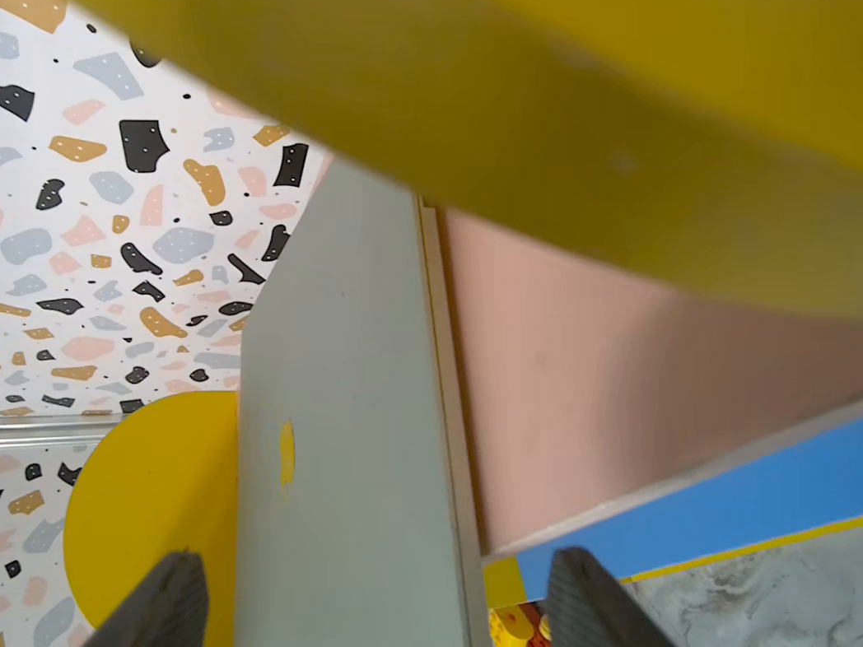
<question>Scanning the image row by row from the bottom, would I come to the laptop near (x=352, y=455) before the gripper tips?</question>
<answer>no</answer>
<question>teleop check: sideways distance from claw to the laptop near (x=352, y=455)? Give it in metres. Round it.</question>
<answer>left 0.01 m</answer>
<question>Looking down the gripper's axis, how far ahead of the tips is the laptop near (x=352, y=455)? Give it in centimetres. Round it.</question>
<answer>9 cm</answer>
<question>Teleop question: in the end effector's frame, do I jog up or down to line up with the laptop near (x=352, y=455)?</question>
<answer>down</answer>
